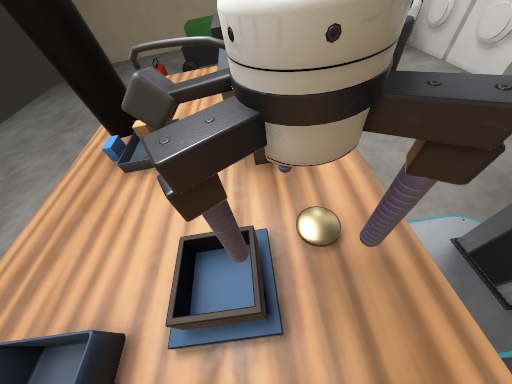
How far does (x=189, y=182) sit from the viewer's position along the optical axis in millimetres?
80

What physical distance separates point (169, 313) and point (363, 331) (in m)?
0.226

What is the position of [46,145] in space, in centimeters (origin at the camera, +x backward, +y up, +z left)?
(-247.6, 59.0, 265.8)

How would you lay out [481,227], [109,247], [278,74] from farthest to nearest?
[481,227]
[109,247]
[278,74]

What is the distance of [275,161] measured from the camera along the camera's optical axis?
0.098 metres

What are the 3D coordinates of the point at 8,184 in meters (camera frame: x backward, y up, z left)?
(-2.050, 0.079, 2.600)

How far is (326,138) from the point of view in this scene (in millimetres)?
82

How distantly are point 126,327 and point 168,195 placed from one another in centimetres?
30.1

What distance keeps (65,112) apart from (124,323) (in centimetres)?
423.6

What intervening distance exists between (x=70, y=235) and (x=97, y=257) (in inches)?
3.97

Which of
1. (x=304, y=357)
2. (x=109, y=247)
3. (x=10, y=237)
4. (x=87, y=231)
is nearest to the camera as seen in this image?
(x=304, y=357)

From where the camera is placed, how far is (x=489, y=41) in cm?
187.9

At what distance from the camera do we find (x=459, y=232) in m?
0.849

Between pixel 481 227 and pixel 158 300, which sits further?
pixel 481 227

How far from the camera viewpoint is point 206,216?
0.360ft

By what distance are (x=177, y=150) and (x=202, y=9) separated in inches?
219.21

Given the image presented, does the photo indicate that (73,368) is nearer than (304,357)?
No

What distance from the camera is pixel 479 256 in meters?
0.736

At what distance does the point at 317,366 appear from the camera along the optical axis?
0.219 metres

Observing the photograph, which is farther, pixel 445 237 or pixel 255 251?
pixel 445 237

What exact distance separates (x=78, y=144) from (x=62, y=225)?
2708 mm

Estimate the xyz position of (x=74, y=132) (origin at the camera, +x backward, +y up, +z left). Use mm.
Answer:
(-2592, 790, 2411)

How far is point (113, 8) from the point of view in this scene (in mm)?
3897
